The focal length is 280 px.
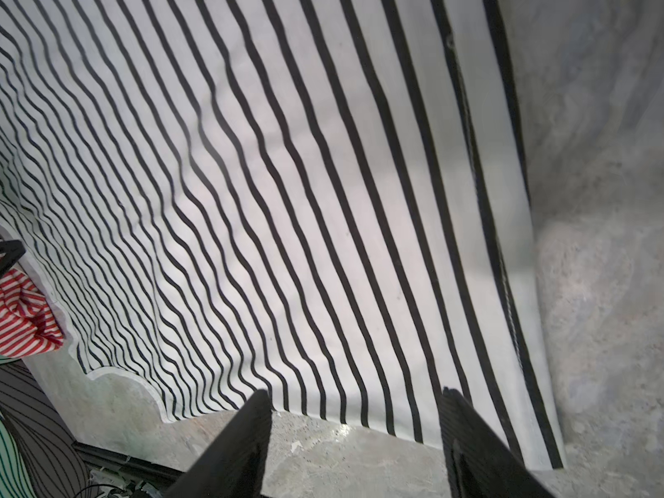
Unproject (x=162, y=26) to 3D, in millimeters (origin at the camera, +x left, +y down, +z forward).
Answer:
(98, -122, 171)

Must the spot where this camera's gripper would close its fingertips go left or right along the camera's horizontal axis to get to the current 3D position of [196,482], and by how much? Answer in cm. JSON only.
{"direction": "left", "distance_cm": 3.5}

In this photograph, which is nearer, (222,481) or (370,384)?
(222,481)

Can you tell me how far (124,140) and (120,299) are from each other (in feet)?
0.569

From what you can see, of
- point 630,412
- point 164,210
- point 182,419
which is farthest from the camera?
point 182,419

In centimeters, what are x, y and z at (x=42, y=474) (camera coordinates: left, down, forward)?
(56.5, 41.4, 60.4)

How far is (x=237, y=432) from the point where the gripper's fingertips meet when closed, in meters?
0.037

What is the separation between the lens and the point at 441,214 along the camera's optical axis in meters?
0.135

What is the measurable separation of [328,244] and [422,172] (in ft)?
0.222

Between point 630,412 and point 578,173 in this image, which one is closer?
point 578,173

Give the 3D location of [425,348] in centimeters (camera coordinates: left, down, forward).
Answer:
(-5.7, 5.6, 16.6)

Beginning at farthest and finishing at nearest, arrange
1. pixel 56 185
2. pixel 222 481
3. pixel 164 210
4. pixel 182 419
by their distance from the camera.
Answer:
1. pixel 182 419
2. pixel 56 185
3. pixel 164 210
4. pixel 222 481

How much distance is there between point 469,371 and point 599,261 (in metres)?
0.085

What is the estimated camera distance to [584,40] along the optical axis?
0.300ft

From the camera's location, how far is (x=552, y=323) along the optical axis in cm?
12.8

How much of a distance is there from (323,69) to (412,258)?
101mm

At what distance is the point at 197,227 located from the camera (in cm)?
22.0

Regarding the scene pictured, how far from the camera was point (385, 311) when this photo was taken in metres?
0.170

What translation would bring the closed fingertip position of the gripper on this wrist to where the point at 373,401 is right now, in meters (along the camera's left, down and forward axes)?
(-0.024, 0.053, 0.106)

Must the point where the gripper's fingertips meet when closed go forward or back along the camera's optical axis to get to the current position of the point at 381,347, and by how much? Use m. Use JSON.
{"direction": "forward", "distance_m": 0.086}

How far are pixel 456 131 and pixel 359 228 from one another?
0.218ft

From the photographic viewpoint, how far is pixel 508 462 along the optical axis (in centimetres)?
6.1

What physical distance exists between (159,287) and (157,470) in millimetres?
230

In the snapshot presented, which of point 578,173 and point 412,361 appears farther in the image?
point 412,361

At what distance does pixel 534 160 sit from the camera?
0.361ft

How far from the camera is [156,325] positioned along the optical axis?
294 millimetres

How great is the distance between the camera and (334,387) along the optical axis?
21.5 cm
